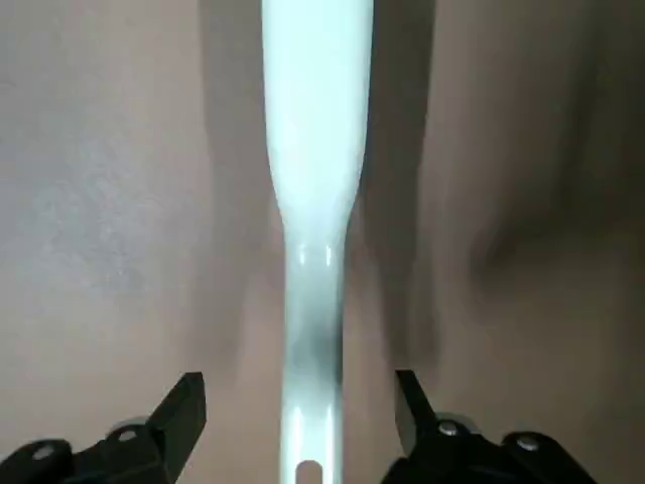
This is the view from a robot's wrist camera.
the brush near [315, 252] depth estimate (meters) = 0.153
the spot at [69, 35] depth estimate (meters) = 0.185
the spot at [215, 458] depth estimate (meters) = 0.245
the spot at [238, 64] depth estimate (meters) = 0.187
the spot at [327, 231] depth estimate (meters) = 0.152
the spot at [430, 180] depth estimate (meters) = 0.200
